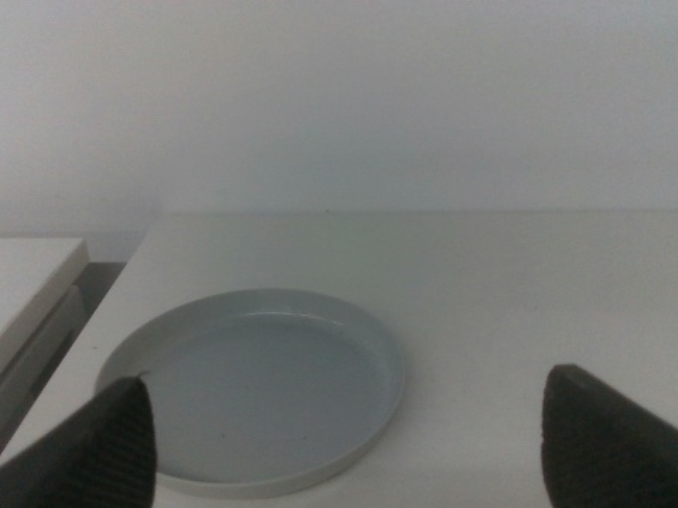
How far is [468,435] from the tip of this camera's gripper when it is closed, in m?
0.275

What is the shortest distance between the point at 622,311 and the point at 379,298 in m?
0.185

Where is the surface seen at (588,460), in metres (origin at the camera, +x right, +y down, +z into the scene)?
(0.039, 0.032, 0.101)

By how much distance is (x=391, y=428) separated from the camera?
38.0 centimetres

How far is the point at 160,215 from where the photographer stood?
2.202ft

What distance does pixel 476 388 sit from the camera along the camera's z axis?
16.22 inches

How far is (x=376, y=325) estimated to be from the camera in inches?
18.25

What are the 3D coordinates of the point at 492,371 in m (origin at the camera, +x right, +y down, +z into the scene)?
(0.102, 0.079, 0.429)

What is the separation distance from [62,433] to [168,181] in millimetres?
585

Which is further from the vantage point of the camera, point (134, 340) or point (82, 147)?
point (82, 147)

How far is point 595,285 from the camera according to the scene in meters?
0.532

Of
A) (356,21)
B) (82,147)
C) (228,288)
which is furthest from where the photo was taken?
(82,147)

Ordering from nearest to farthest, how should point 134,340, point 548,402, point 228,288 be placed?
point 548,402 → point 134,340 → point 228,288

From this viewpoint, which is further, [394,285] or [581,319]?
[394,285]

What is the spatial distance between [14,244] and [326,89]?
1.105 ft

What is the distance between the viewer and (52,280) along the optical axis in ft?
1.851

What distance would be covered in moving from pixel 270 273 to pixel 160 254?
11.3 centimetres

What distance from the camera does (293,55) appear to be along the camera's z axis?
594 millimetres

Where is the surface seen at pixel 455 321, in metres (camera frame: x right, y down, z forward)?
(0.088, 0.051, 0.485)

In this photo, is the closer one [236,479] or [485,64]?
[236,479]

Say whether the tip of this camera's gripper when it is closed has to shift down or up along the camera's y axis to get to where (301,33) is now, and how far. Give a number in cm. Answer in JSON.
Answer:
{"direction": "up", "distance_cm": 23.3}

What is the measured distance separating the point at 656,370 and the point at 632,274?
0.466ft

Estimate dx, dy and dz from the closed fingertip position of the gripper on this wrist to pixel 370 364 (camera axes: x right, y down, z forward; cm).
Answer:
(2.0, 4.4, 31.7)

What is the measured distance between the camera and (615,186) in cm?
65.1

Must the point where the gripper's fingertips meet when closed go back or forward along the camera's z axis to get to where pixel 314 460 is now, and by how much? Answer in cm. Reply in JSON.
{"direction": "forward", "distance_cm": 23.8}

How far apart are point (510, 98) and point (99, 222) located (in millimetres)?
436

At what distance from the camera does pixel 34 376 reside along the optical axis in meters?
0.517
